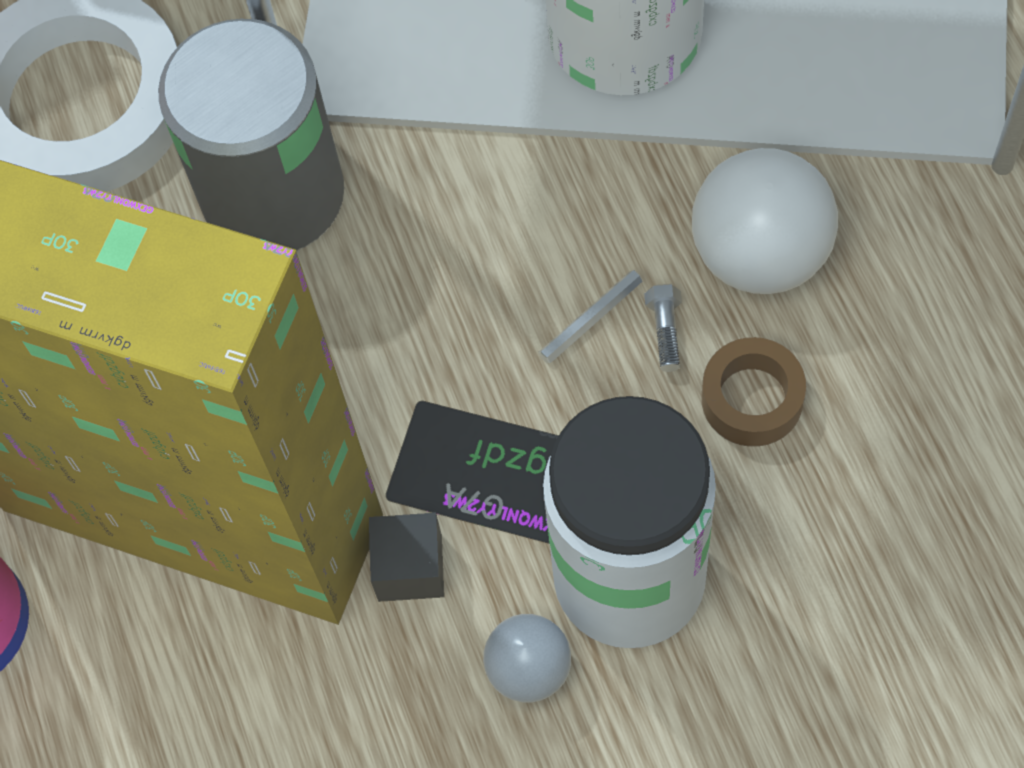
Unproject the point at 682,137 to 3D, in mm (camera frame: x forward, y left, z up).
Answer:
(1038, -87, 125)

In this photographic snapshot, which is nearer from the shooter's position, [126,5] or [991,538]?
[991,538]

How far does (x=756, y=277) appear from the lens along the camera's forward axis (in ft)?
3.165

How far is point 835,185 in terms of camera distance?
103.0cm

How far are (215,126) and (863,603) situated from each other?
1.216 ft

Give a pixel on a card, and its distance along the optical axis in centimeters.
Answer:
(474, 470), 97.9 centimeters

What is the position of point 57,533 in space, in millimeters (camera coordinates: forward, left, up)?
(978, 218, -72)

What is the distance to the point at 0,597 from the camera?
0.918 m

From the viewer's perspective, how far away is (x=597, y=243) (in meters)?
1.024

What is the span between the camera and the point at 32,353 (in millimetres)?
738

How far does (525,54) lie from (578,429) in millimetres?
301

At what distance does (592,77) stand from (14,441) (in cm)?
35.5

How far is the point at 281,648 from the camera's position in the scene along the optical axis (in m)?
0.950

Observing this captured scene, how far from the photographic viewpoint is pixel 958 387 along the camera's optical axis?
3.225ft

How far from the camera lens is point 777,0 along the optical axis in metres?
1.068

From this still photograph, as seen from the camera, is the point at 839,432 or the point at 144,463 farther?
the point at 839,432

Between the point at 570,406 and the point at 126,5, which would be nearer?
the point at 570,406

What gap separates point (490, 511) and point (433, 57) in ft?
0.826
